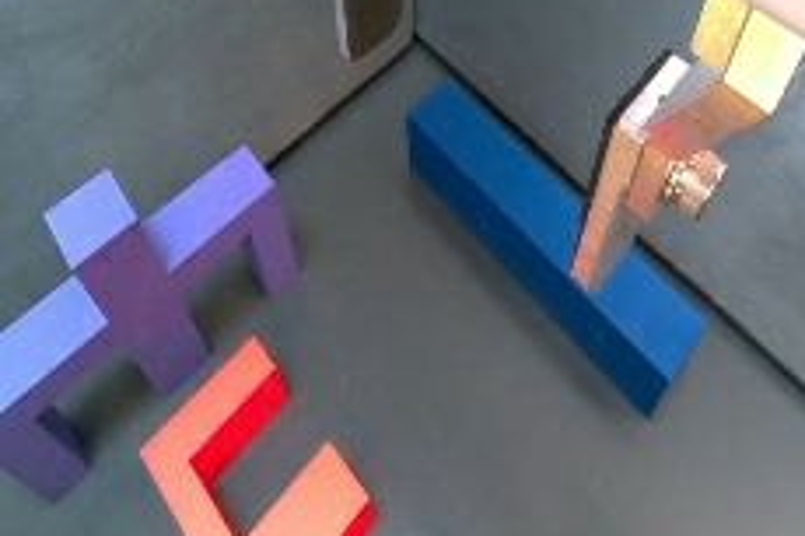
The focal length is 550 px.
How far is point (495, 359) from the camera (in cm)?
32.0
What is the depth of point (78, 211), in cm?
24.0
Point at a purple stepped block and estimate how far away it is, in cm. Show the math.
Pixel: (131, 278)
Opposite edges: (50, 225), (190, 378)
Size in the image = sqrt((190 - 50)^2 + (378 - 225)^2) = 207 px
Actual size ≈ 10.3 cm
Depth = focal length * actual size / size in the image = 550 * 10.3 / 207 = 27.4 cm
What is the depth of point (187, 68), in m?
0.350
